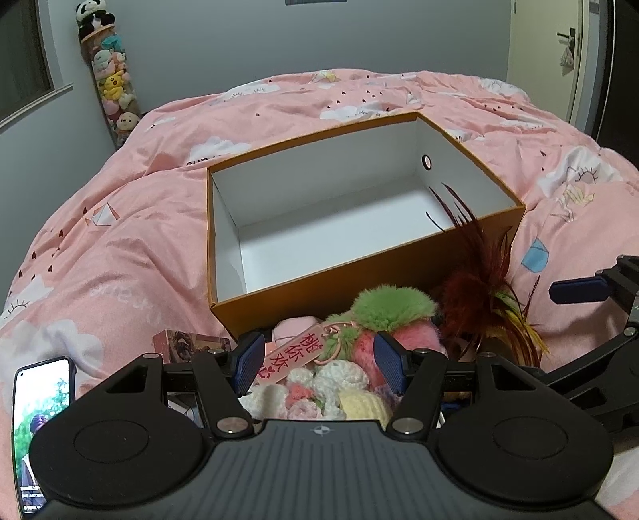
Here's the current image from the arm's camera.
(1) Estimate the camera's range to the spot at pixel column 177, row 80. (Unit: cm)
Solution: 143.1 centimetres
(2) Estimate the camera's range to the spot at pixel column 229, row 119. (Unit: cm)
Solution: 61.6 centimetres
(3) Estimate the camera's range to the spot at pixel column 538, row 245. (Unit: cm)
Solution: 25.7 centimetres
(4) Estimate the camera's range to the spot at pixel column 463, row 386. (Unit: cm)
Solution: 8.9 centimetres
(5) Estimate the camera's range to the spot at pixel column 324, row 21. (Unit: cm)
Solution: 134.8 centimetres
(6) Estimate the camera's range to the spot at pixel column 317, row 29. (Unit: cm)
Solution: 138.7 centimetres
